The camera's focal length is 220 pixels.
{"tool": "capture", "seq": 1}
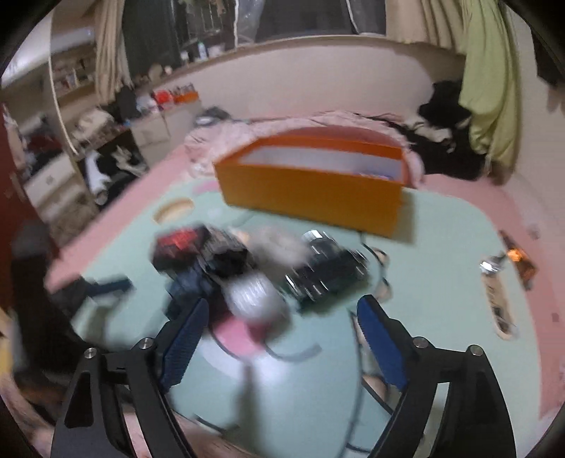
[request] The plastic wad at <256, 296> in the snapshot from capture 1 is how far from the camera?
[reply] approximately 145 mm
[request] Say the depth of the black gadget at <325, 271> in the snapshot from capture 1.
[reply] approximately 167 mm
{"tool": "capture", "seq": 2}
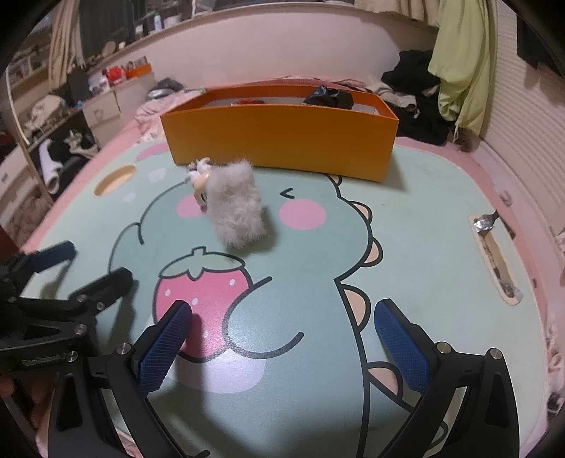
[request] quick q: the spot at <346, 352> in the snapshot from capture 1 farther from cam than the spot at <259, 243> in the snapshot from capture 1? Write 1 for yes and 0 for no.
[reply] 0
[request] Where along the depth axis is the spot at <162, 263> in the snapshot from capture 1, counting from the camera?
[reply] approximately 180 mm
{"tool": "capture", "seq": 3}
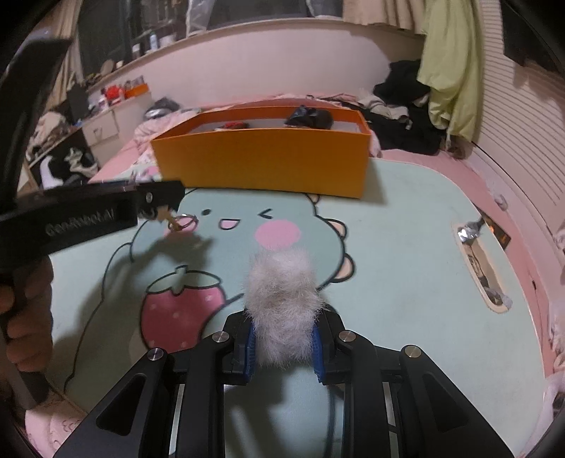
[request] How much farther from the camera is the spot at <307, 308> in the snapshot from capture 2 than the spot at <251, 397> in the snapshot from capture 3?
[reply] 27 mm
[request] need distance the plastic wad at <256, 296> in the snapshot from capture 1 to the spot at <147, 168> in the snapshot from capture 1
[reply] approximately 1682 mm
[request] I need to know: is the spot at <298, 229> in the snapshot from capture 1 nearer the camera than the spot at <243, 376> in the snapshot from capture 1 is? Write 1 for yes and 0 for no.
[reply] 0
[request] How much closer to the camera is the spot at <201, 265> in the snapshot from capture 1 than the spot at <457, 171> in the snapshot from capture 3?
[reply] 442 mm
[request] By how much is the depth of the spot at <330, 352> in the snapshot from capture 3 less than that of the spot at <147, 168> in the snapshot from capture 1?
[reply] 1289 mm
